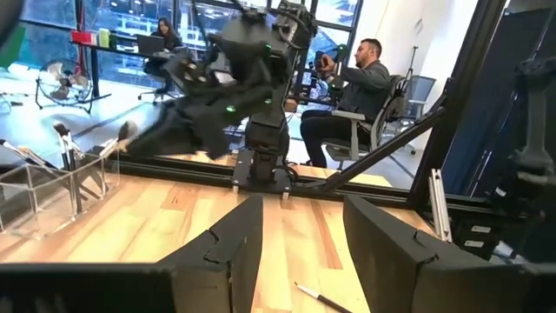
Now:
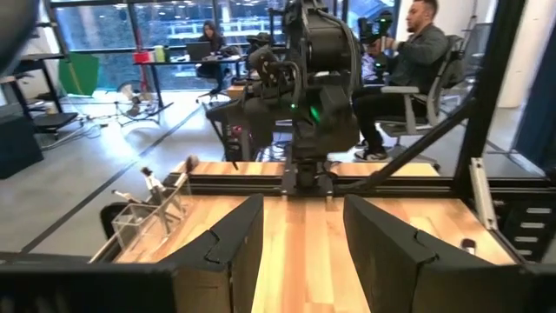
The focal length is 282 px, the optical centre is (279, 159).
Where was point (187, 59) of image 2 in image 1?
[135, 50]
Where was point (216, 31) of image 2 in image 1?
[172, 30]
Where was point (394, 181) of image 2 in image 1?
[352, 186]
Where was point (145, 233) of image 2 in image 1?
[44, 209]
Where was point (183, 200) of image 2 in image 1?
[108, 178]
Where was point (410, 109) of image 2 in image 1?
[355, 135]
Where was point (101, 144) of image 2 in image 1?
[7, 123]
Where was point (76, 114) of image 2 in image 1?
out of view
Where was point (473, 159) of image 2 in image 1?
[432, 170]
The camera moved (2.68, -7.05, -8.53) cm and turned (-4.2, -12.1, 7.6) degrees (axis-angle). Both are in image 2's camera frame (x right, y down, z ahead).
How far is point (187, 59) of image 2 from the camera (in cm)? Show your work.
Match in image 1: (135, 50)
Lens distortion: small
Without the rotation = (135, 50) rotated by (4.2, 12.1, -7.6) degrees = (187, 51)
Shift in y = 51 - 59 = -8 px, too small to triangulate
Depth ≈ 389.6 cm
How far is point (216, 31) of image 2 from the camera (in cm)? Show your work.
Match in image 1: (172, 30)
Lens distortion: small
Without the rotation = (172, 30) rotated by (4.2, 12.1, -7.6) degrees = (217, 24)
Shift in y = 24 - 31 = -7 px, too small to triangulate
Depth ≈ 387.0 cm
